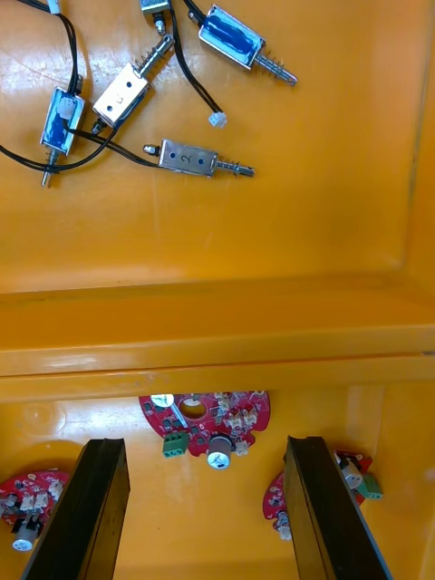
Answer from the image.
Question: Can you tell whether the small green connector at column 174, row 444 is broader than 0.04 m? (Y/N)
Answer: N

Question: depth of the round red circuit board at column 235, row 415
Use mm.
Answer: The round red circuit board at column 235, row 415 sits 245 mm from the camera.

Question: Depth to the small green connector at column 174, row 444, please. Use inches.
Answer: From where the picture was taken, the small green connector at column 174, row 444 is about 9.9 in away.

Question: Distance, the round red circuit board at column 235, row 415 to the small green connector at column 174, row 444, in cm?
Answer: As the crow flies, the round red circuit board at column 235, row 415 to the small green connector at column 174, row 444 is 4.9 cm.

